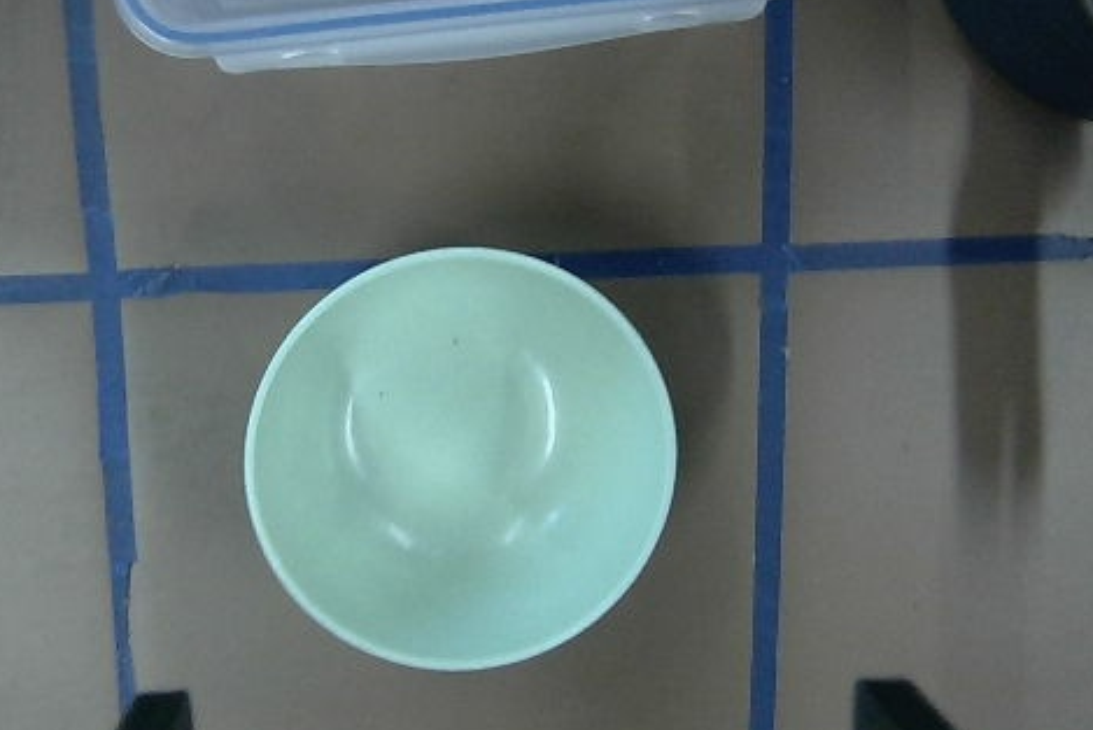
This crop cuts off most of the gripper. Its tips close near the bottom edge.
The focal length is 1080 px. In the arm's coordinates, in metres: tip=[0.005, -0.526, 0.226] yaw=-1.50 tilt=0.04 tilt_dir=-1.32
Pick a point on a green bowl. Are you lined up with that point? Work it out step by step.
Green bowl: at (460, 453)
Where the gripper would land: (444, 412)
Offset right in the picture ≈ 0.005 m
Offset up in the picture ≈ -0.015 m
Picture right, in the arm's axes = (cos(yaw), sin(yaw)) = (cos(-1.50), sin(-1.50)) = (0.071, -0.997)
Picture up, in the arm's axes = (-sin(yaw), cos(yaw)) = (0.997, 0.071)
Move = offset right × picture right + offset up × picture up = 0.005 × (0.071, -0.997) + (-0.015) × (0.997, 0.071) = (-0.015, -0.006) m
New position = tip + move = (0.005, -0.526) + (-0.015, -0.006) = (-0.010, -0.532) m
Distance to move = √((-0.015)² + (-0.006)²) = 0.016 m
Lined up (within 0.02 m)? 0.016 < 0.02, so yes
